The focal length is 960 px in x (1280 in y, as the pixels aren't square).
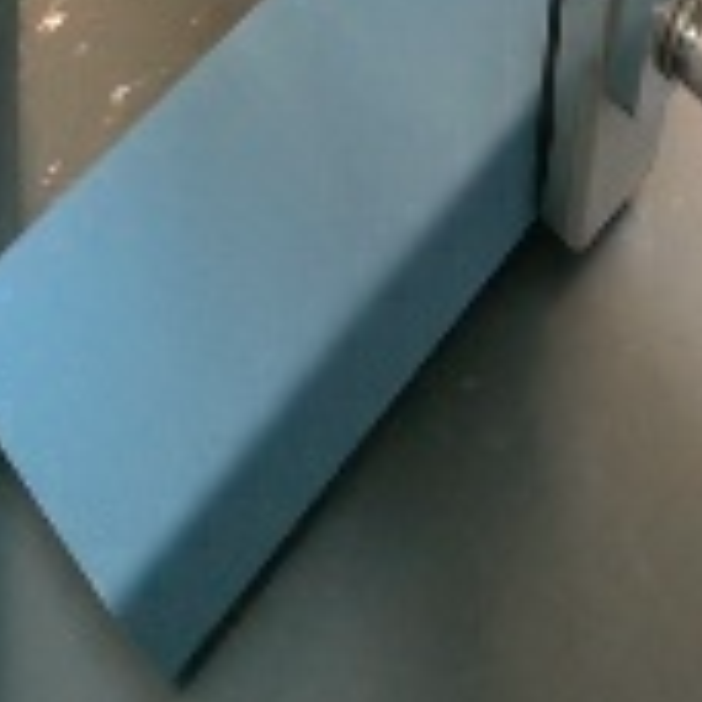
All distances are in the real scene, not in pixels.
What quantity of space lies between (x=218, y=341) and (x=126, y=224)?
0.064 feet

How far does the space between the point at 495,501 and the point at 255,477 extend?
3.1cm

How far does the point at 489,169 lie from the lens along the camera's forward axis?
0.13 m

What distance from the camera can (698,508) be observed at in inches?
4.91

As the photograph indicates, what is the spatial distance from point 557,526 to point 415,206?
3.7 centimetres

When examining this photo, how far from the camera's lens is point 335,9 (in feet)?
0.46

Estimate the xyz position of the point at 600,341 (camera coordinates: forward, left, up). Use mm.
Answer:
(134, -35, 1)

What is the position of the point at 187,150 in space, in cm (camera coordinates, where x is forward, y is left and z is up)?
(13.4, 2.2, 2.1)

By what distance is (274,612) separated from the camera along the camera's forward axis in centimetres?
12.5

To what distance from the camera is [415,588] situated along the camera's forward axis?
0.407 ft

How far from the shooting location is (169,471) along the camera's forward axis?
0.385 ft

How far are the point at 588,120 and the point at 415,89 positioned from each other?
0.96 inches

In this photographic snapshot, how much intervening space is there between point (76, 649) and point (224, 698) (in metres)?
0.02

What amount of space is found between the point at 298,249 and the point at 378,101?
0.02 m

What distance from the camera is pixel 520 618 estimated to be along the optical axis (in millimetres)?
122

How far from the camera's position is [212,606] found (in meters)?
0.12

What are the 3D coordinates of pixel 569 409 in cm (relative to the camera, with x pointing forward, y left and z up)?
(13.1, -3.0, -0.6)

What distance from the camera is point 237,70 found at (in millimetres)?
138
